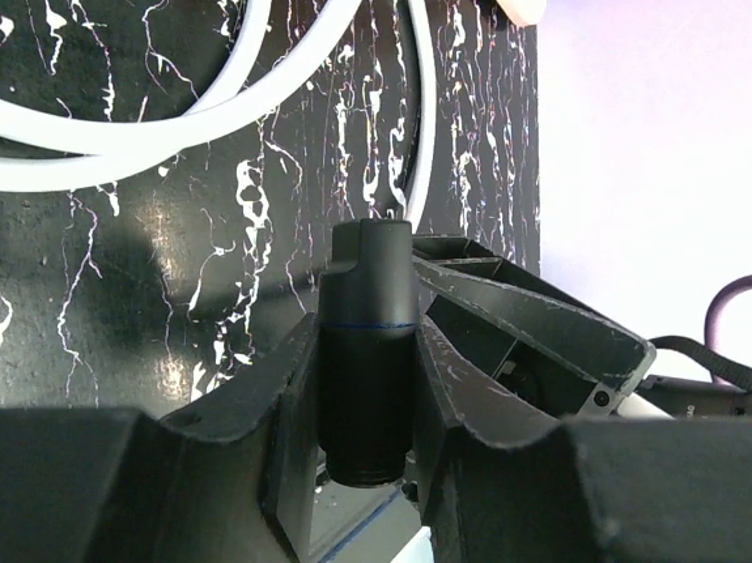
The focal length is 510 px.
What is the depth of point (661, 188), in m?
0.73
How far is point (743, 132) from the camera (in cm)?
67.1
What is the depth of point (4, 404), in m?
0.22
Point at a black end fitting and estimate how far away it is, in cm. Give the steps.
Location: (368, 269)
Edge pixels: (368, 218), (368, 486)
Size in the image = 486 - 218 = 268 px
Physical size ≈ 6.3 cm
Depth = focal length · physical size / size in the image = 510 · 6.3 / 268 = 12.0 cm
